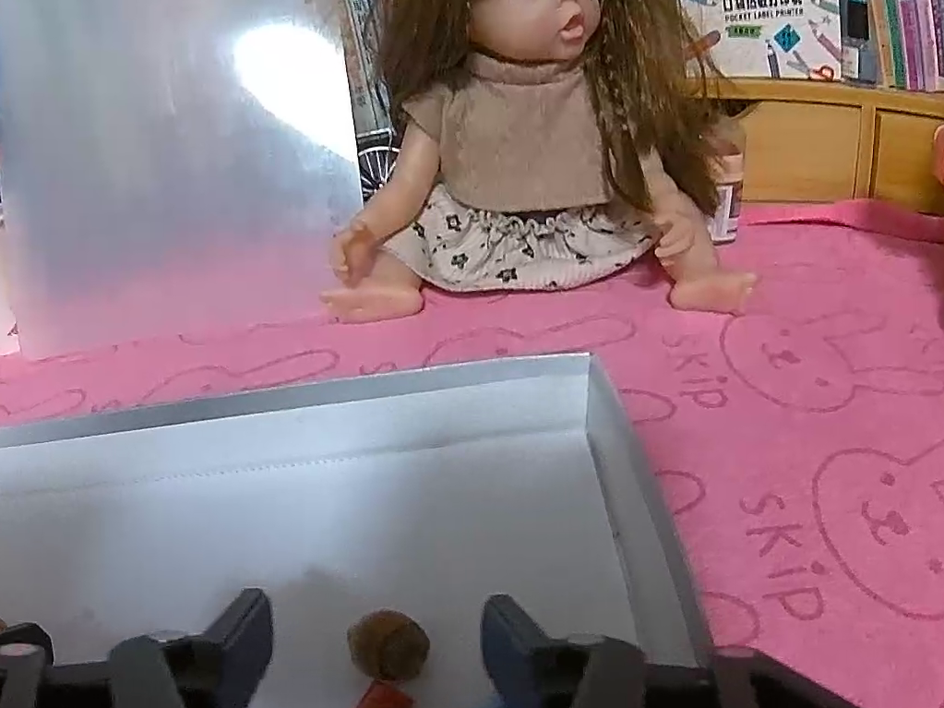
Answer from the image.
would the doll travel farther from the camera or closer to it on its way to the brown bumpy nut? closer
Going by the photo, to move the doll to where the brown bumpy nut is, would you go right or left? left
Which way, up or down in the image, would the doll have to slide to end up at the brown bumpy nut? down
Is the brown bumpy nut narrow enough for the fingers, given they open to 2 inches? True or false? true
